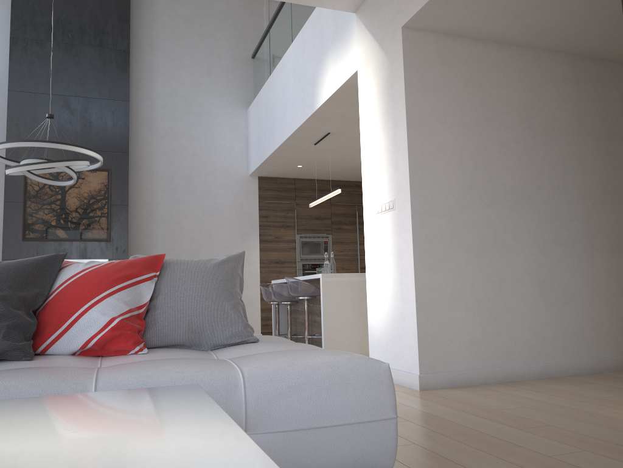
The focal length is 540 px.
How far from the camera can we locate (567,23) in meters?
3.84

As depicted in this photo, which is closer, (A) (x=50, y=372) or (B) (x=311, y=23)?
(A) (x=50, y=372)

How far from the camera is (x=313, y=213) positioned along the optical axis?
8.59 m

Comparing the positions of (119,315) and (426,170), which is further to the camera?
(426,170)

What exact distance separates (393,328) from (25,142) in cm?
364

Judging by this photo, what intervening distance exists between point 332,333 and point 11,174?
3516mm

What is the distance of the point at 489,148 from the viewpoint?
3947mm

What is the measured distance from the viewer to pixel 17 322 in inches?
76.1

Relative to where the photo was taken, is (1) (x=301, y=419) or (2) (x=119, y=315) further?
(2) (x=119, y=315)

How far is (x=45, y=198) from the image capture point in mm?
7001

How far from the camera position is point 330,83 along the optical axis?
16.7 feet

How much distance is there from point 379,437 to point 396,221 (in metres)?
2.30

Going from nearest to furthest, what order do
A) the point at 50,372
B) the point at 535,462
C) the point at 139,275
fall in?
the point at 50,372, the point at 535,462, the point at 139,275

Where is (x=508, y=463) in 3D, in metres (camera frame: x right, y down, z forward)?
(0.72, 0.84, 1.98)

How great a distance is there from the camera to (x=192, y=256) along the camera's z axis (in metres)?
7.87

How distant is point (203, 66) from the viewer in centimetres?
827

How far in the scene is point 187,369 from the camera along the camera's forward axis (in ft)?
5.31

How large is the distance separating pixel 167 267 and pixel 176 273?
0.19 ft

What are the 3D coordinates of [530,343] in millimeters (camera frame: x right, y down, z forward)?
(1566, 786, 3863)

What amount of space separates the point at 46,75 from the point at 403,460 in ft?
23.3

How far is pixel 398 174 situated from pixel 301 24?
3.23 meters

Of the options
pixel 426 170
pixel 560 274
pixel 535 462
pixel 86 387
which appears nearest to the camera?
pixel 86 387

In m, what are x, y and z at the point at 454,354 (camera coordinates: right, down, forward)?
(0.97, 0.82, 3.65)
